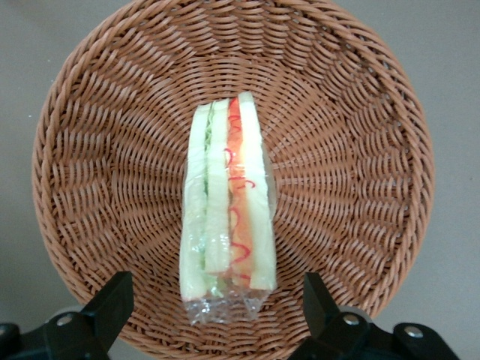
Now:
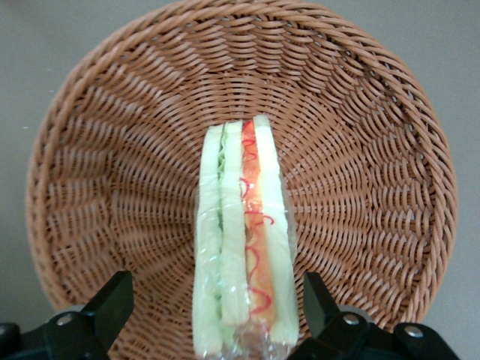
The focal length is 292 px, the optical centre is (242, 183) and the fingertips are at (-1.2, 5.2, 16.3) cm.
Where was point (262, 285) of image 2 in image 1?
[242, 239]
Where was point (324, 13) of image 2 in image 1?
out of view
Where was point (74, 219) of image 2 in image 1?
[77, 197]
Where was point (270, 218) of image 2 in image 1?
[251, 182]
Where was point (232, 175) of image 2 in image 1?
[217, 147]
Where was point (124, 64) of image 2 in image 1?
[116, 50]
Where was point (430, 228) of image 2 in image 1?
[410, 193]
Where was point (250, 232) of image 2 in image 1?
[233, 195]
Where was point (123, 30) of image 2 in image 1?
[112, 17]
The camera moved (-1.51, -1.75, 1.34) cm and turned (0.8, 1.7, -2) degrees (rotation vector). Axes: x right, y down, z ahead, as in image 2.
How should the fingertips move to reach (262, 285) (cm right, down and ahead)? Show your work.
In image 1: (242, 239)
Lens distortion: small
With the camera's turn undone = (242, 239) rotated by (-0.8, -1.7, 2) degrees = (231, 243)
Shift in y = 243 - 285 = -42 px
Pixels from centre = 243 - 183 = 60 px
Depth = (focal length × move down - pixels from centre × move ahead) / shift = (292 × (-1.75) - 60 × 1.34) / (-42) = (-511 - 80.4) / (-42) = -591.4 / (-42) = 14.1 cm
Right of the camera = (x - centre x) × depth / focal length = (262 - 242) × 14.1 / 292 = 1.0 cm
Down from the camera = (y - centre y) × depth / focal length = (285 - 183) × 14.1 / 292 = 4.9 cm
From the fingertips = (right, down, depth) - fingertips = (1.0, 4.9, 14.1) - (-1.2, 5.2, 16.3) = (2.2, -0.3, -2.2) cm
Is that point where the fingertips would close? maybe
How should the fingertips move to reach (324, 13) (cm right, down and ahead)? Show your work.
In image 1: out of view, so can't triangulate
Depth ≈ 18.2 cm
Right of the camera = (x - centre x) × depth / focal length = (324 - 242) × 18.2 / 292 = 5.1 cm
Down from the camera = (y - centre y) × depth / focal length = (13 - 183) × 18.2 / 292 = -10.6 cm
From the fingertips = (right, down, depth) - fingertips = (5.1, -10.6, 18.2) - (-1.2, 5.2, 16.3) = (6.3, -15.8, 1.9) cm
Is that point where the fingertips would close? no
